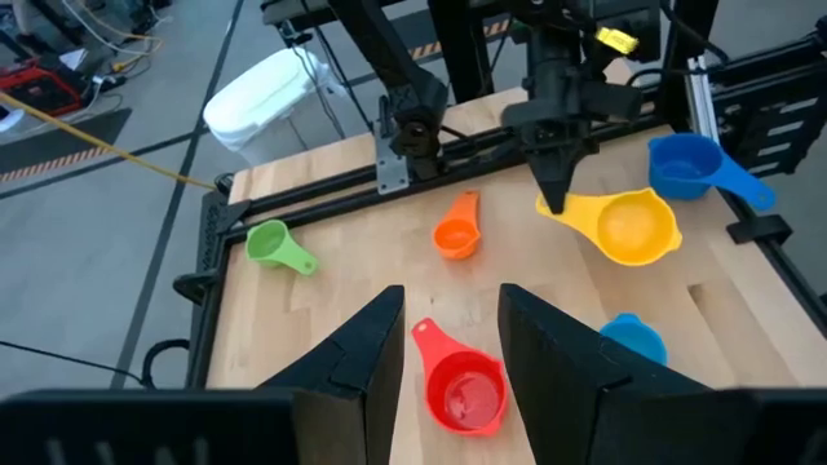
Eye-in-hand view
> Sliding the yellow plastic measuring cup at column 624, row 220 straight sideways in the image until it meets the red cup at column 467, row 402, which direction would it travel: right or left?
left
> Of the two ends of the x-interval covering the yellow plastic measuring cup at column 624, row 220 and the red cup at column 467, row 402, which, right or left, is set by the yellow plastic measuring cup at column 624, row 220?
right
